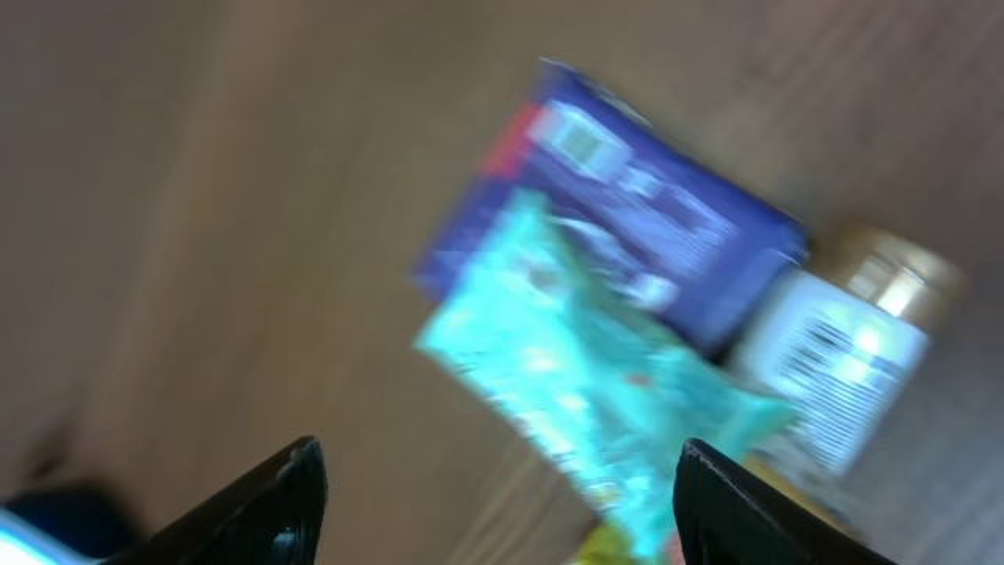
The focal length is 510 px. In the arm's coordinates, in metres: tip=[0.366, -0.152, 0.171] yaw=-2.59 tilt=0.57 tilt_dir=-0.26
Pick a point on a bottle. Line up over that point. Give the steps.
Bottle: at (830, 369)
Where the gripper would land: (619, 359)
Offset right in the image ≈ 0.076 m
Offset up in the image ≈ -0.001 m
Image right, in the arm's axes = (cos(yaw), sin(yaw)) = (cos(-2.59), sin(-2.59)) = (-0.852, -0.524)
Image up, in the arm's axes = (-sin(yaw), cos(yaw)) = (0.524, -0.852)
Move = offset right × image right + offset up × image up = 0.076 × (-0.852, -0.524) + (-0.001) × (0.524, -0.852) = (-0.065, -0.039) m
Goal = tip + move = (0.366, -0.152) + (-0.065, -0.039) = (0.301, -0.191) m
Length of the move = √((-0.065)² + (-0.039)²) = 0.076 m
Lined up already (within 0.02 m)? 0.076 ≥ 0.02, so no
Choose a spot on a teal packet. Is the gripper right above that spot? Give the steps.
Teal packet: at (596, 385)
Where the gripper would land: (619, 359)
Offset right in the image ≈ -0.009 m
Offset up in the image ≈ -0.011 m
Image right, in the arm's axes = (cos(yaw), sin(yaw)) = (cos(-2.59), sin(-2.59)) = (-0.852, -0.524)
Image up, in the arm's axes = (-sin(yaw), cos(yaw)) = (0.524, -0.852)
Move = offset right × image right + offset up × image up = -0.009 × (-0.852, -0.524) + (-0.011) × (0.524, -0.852) = (0.002, 0.014) m
Goal = tip + move = (0.366, -0.152) + (0.002, 0.014) = (0.368, -0.138) m
Length of the move = √(0.002² + 0.014²) = 0.014 m
Lined up (within 0.02 m)? 0.014 < 0.02, so yes
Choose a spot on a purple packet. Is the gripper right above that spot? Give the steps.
Purple packet: at (659, 204)
Where the gripper would land: (619, 359)
Offset right in the image ≈ 0.014 m
Offset up in the image ≈ 0.062 m
Image right, in the arm's axes = (cos(yaw), sin(yaw)) = (cos(-2.59), sin(-2.59)) = (-0.852, -0.524)
Image up, in the arm's axes = (-sin(yaw), cos(yaw)) = (0.524, -0.852)
Move = offset right × image right + offset up × image up = 0.014 × (-0.852, -0.524) + 0.062 × (0.524, -0.852) = (0.021, -0.060) m
Goal = tip + move = (0.366, -0.152) + (0.021, -0.060) = (0.387, -0.212) m
Length of the move = √(0.021² + (-0.060)²) = 0.064 m
Lined up (within 0.02 m)? 0.064 ≥ 0.02, so no
